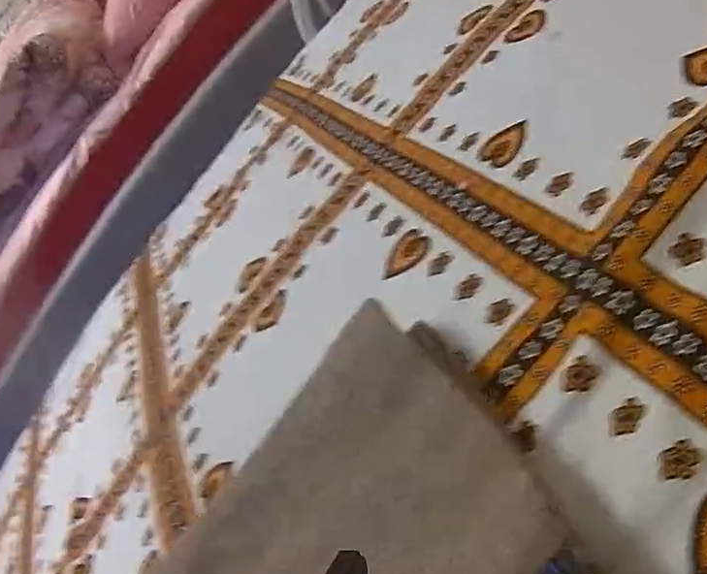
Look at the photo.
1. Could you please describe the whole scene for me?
A folded grey-brown cloth item lies on a white fabric surface decorated with orange, brown and black bands, small flowers and teardrop motifs. Along the upper left there is a grey strip beside a red one, with pink, patterned fabric beyond them. Part of a small dark object shows at the bottom edge of the picture.
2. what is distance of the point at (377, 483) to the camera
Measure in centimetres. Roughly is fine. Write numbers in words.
twenty-two centimetres
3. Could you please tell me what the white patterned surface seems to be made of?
It seems to be made of printed fabric.
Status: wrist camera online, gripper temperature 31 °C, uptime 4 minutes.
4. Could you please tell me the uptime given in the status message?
4 minutes
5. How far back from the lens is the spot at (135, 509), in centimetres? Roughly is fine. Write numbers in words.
thirty-nine centimetres
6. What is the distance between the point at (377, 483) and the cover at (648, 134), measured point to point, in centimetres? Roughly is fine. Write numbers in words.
fifteen centimetres
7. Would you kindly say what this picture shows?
The picture shows a folded, plain grey-brown item resting on a white patterned fabric with orange and black bands.
